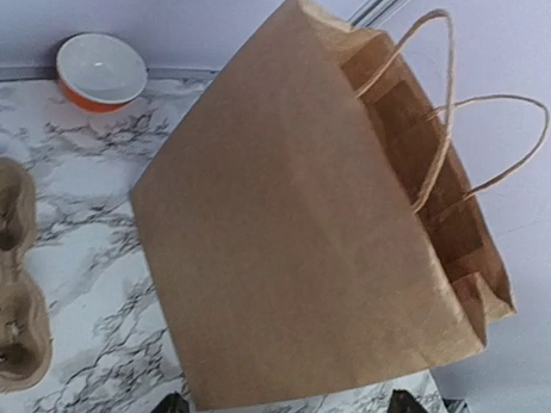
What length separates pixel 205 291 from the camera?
0.357 metres

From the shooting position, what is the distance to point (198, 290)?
0.364 m

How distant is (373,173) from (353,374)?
13.3 centimetres

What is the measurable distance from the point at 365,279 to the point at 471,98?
0.458 metres

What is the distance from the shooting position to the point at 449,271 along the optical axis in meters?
0.292

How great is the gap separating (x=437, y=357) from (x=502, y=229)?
0.466 metres

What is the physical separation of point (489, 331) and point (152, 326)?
554mm

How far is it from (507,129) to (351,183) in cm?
46.8

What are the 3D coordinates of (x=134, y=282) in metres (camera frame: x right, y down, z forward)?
(-0.153, 0.082, 0.413)

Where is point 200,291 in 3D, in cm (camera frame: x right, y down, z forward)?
(-6.9, 7.9, 36.2)

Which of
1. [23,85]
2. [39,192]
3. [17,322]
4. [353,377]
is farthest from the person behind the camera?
[23,85]

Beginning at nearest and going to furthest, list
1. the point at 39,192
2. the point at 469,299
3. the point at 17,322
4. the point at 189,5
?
the point at 469,299 → the point at 17,322 → the point at 39,192 → the point at 189,5

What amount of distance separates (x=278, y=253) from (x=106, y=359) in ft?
0.719

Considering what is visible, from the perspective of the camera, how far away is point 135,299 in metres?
0.405

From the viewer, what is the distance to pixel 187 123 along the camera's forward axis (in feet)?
1.131

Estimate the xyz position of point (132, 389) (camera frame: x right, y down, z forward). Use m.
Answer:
(-0.142, 0.182, 0.357)

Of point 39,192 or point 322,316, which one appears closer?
point 322,316

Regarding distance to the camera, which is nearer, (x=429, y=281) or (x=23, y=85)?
(x=429, y=281)

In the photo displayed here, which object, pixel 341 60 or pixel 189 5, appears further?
pixel 189 5

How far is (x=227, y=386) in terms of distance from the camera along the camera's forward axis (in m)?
0.348

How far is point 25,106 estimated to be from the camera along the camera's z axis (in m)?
0.413

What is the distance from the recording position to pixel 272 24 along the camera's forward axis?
26.2cm

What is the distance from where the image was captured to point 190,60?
24.05 inches
